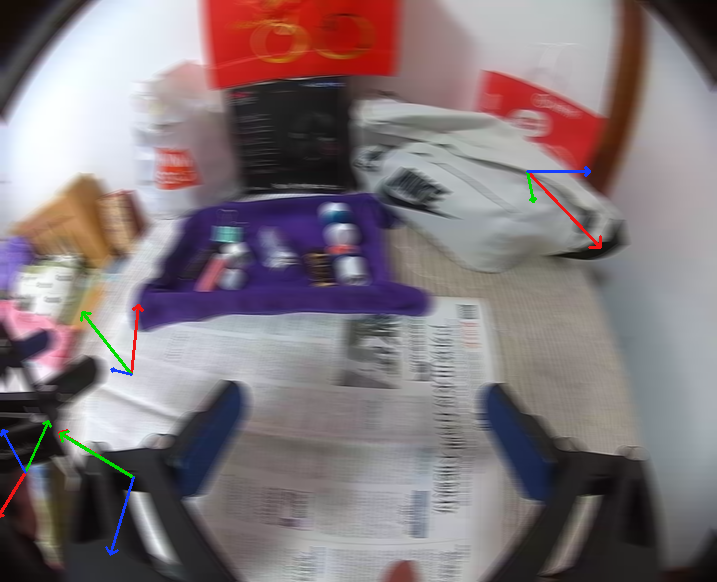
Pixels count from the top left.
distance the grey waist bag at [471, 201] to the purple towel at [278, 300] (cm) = 27.0
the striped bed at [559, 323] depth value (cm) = 32.9
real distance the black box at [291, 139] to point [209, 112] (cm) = 17.1
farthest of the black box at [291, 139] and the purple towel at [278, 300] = black box
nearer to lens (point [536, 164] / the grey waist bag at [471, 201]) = point [536, 164]
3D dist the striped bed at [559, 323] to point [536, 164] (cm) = 22.6
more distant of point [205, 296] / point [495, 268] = point [495, 268]
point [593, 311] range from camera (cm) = 34.4
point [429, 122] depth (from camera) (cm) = 33.3
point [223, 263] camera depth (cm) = 36.9
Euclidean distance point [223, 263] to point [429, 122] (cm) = 37.0
